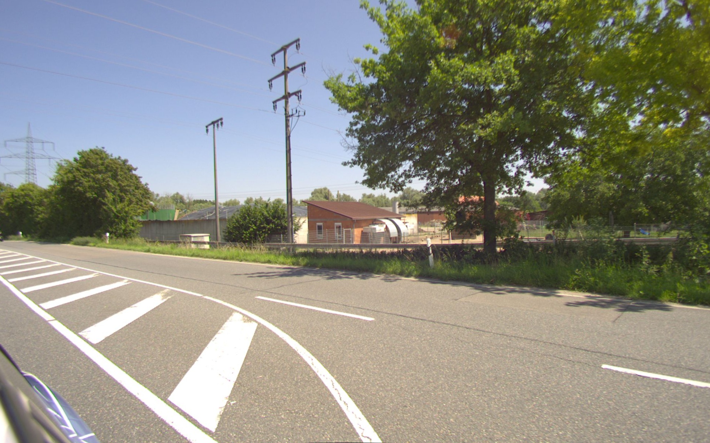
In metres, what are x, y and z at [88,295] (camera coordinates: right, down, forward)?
(-5.76, 1.63, 8.15)

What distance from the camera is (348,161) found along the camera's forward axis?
15.9 m

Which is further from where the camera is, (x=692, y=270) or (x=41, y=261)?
(x=41, y=261)

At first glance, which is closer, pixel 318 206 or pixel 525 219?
pixel 525 219

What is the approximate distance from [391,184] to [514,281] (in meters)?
10.5

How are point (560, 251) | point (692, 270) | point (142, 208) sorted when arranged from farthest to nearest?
point (142, 208)
point (560, 251)
point (692, 270)

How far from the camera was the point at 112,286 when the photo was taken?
9666mm

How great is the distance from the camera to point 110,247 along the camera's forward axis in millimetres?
26696

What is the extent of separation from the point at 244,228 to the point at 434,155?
2226 cm

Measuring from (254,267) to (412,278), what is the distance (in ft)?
20.1

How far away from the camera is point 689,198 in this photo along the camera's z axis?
29.4 metres

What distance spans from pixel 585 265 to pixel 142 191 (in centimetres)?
3713

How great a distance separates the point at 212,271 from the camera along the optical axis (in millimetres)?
12353

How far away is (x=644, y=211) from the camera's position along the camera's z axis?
29926 mm

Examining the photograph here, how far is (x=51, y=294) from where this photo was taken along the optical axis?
860 centimetres

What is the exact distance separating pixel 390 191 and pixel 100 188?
2873 centimetres

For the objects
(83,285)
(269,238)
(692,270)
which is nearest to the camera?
(692,270)

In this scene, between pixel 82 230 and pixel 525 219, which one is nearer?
pixel 525 219

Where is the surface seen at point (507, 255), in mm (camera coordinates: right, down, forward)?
(5036, 1088, 11722)

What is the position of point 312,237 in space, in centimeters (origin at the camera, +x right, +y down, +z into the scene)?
(-428, 196, 4264)

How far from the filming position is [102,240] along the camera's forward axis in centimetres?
3217

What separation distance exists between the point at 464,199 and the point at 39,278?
1560cm

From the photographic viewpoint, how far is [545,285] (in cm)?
828
